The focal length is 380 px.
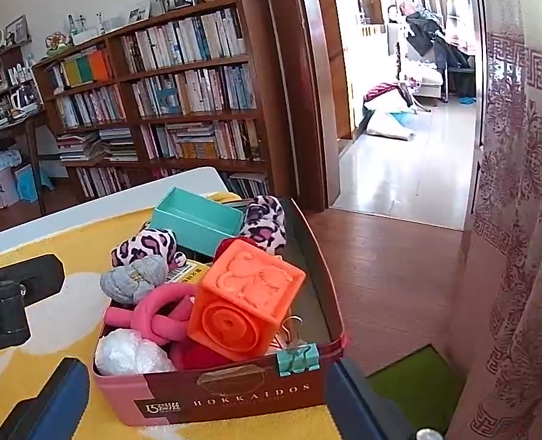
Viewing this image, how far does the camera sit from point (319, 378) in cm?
22.6

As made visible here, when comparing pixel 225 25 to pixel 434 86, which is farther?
pixel 434 86

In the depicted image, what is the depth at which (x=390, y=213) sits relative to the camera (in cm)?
191.4

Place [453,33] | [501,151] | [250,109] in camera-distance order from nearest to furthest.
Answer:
[501,151]
[250,109]
[453,33]

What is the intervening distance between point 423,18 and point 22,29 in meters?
4.23

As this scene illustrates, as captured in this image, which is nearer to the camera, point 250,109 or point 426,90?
point 250,109

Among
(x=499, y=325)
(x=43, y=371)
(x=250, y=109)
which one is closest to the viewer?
(x=43, y=371)

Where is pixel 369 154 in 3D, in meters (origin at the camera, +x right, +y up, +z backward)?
(0.740, 0.495, -2.694)

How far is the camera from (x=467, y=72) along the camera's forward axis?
3725 millimetres

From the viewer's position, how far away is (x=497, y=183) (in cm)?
70.3

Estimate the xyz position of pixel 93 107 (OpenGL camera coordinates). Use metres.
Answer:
(-1.059, 0.726, -2.058)

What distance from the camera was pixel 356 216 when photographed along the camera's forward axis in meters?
1.90

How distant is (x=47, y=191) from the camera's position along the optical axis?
281.2 centimetres

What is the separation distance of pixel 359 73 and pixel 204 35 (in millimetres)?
1892

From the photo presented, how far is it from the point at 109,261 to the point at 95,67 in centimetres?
189.5

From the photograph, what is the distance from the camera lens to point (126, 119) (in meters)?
1.91

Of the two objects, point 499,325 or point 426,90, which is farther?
point 426,90

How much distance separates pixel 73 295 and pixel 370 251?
1390mm

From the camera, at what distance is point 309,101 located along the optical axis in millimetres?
1658

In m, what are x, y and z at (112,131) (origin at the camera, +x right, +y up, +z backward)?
(-0.911, 0.545, -2.030)

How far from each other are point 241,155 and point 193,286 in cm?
153.9

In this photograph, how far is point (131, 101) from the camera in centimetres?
186.5

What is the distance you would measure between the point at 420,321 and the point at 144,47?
1743 mm
